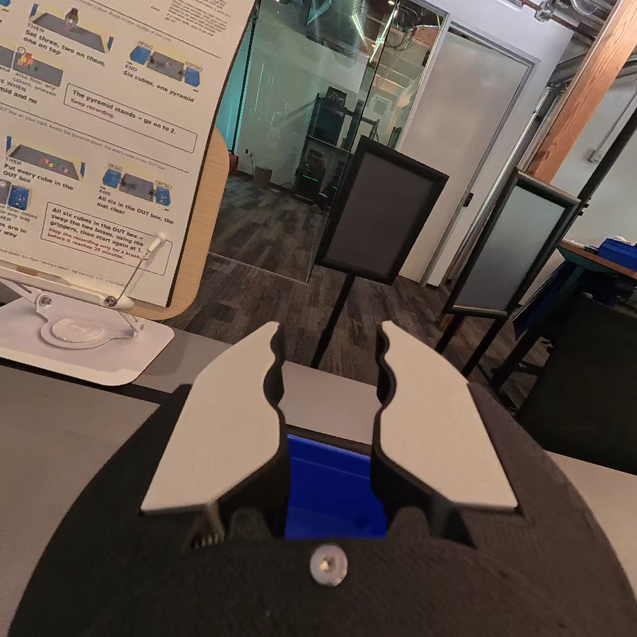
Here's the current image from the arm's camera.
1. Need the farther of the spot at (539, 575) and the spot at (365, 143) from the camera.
spot at (365, 143)
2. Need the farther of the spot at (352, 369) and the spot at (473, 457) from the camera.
spot at (352, 369)
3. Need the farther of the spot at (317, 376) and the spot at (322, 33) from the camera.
spot at (322, 33)
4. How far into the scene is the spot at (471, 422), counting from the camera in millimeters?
77
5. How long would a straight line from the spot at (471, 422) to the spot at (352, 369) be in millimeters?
1926
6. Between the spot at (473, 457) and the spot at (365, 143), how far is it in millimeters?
778
